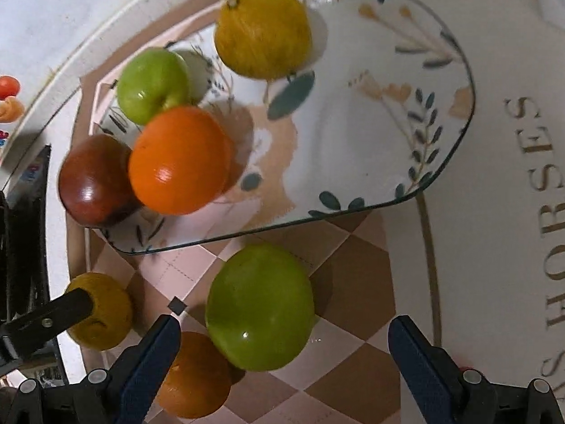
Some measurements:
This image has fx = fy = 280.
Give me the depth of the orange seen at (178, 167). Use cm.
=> approximately 12.4 cm
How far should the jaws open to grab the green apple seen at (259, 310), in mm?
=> approximately 50 mm
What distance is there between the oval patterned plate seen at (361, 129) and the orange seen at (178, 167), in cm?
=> approximately 9.6 cm
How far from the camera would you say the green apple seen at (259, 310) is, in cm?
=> approximately 11.2 cm
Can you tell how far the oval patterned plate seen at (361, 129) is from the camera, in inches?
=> approximately 5.4 in
